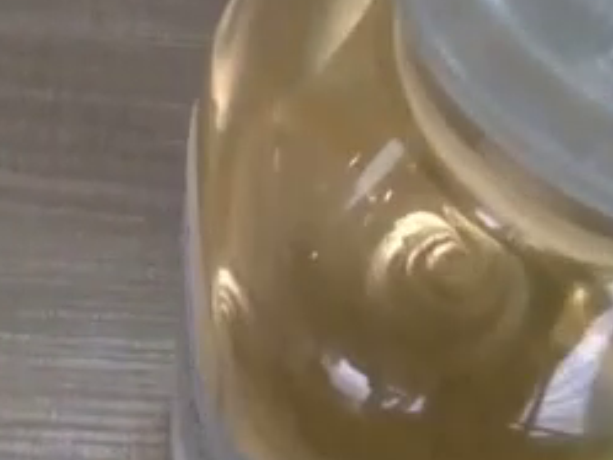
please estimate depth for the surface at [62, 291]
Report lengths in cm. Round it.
~21 centimetres
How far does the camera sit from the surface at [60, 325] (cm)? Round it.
~21 centimetres
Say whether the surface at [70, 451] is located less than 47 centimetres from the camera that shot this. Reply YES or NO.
YES
